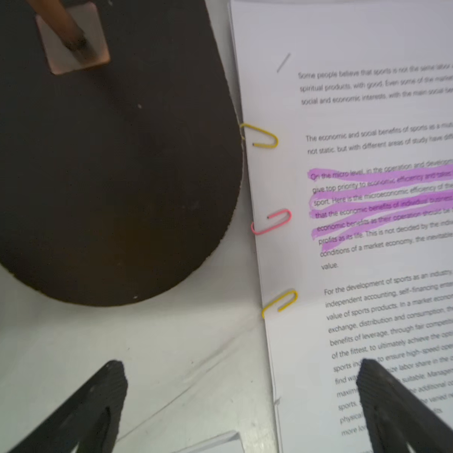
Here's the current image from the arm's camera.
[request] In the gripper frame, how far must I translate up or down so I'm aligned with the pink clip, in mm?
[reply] up: 36 millimetres
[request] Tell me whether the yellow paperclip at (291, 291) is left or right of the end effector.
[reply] right
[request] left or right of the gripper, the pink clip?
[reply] right
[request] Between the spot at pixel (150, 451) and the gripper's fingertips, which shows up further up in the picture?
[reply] the gripper's fingertips
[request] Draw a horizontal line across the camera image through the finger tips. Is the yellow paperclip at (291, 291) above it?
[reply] yes
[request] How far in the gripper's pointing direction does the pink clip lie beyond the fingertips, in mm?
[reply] 57 millimetres
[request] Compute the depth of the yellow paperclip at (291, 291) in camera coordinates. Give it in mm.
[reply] 131 millimetres
